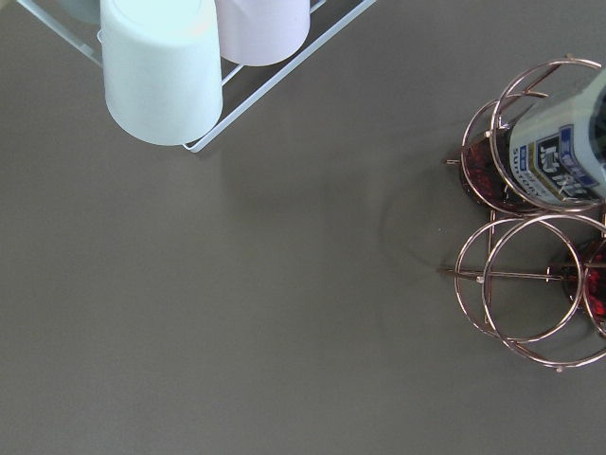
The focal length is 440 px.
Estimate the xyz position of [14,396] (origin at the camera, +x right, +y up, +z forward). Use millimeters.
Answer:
(-256, -148, 389)

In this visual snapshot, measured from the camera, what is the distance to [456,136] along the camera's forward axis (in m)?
0.36

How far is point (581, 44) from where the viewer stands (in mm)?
356

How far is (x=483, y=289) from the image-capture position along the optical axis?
0.36 meters

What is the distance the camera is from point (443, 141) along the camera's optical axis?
14.31 inches

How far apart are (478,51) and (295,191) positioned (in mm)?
189

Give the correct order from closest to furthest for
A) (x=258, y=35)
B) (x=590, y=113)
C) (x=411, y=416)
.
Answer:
(x=590, y=113) < (x=258, y=35) < (x=411, y=416)

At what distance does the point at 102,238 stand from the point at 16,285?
9.0 centimetres

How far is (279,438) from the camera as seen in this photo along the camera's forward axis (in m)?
0.37

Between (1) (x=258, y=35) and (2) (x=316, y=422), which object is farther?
(2) (x=316, y=422)

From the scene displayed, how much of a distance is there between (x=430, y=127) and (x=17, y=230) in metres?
0.37

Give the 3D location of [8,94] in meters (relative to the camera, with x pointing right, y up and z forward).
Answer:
(-0.263, 0.121, 0.390)

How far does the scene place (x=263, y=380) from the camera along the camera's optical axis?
1.219ft

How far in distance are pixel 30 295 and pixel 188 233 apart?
0.502ft

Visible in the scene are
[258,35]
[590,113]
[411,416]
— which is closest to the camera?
[590,113]

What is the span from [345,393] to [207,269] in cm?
15.5

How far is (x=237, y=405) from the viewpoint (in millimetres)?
373

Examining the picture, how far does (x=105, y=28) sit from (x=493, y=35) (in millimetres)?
298

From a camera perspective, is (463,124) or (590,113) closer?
(590,113)

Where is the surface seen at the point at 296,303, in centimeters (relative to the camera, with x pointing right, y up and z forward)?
(-0.6, -6.2, 37.1)

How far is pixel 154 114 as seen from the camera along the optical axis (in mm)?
258

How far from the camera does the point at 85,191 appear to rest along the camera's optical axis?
1.263 feet

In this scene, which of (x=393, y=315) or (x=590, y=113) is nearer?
(x=590, y=113)
